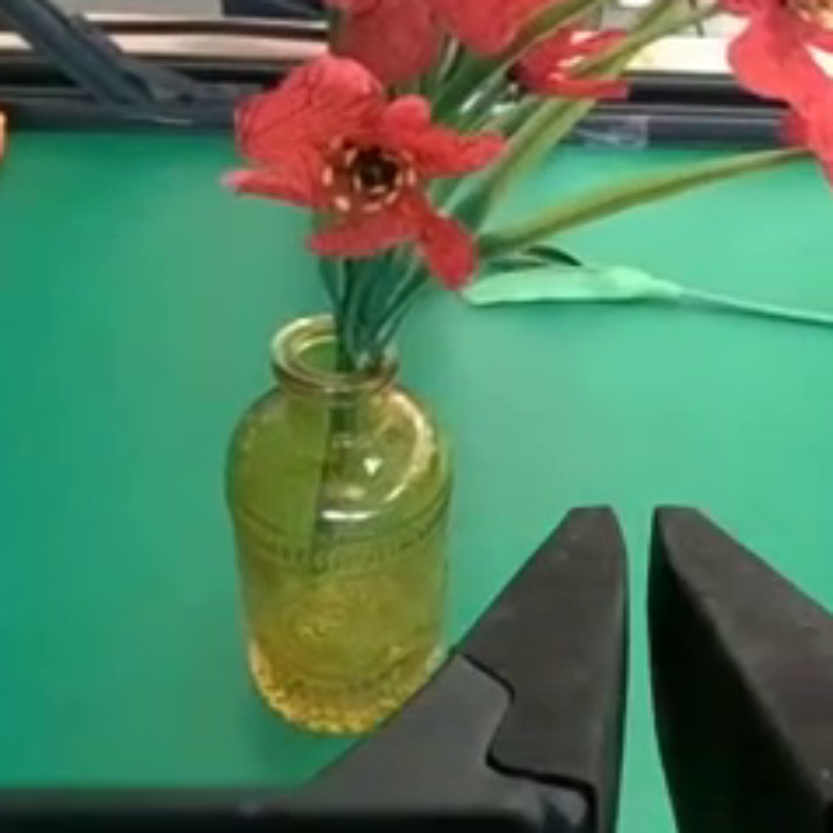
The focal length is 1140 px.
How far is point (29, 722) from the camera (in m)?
0.347
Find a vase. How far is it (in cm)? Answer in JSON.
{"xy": [334, 537], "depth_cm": 29.6}
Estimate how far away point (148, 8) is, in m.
0.809
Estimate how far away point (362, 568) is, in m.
0.302
